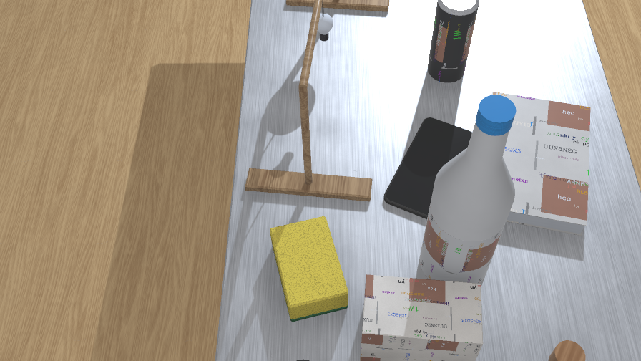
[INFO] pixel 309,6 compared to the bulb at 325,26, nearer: bulb at 325,26
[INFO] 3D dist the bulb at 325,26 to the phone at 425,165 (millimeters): 219
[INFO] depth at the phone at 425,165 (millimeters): 896
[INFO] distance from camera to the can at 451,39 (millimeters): 914
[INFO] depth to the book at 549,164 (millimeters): 873
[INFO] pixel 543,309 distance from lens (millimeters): 787
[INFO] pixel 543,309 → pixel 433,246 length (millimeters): 175
